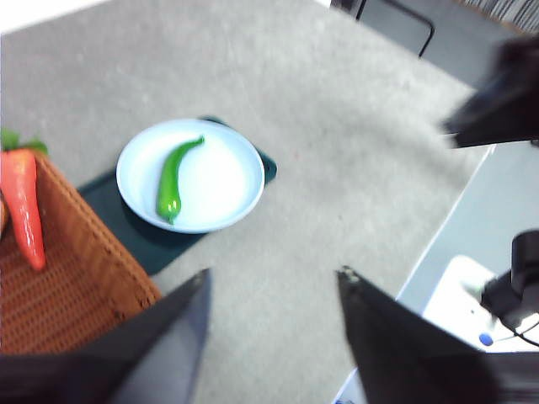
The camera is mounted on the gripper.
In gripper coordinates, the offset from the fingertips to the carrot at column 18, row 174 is 294 mm left, 52 mm down and 306 mm forward.
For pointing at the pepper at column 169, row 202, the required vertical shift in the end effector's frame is down.
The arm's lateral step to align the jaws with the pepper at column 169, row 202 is 138 mm left.
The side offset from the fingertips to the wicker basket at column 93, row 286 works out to 208 mm left.
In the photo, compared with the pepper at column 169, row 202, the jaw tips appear lower.
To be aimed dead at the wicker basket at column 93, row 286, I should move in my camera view down.
